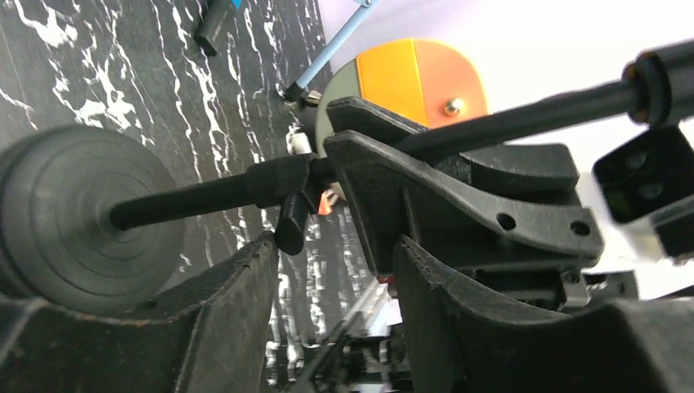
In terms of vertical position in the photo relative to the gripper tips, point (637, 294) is further down.
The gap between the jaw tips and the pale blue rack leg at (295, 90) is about 368 mm.
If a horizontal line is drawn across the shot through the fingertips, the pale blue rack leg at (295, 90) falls above it.
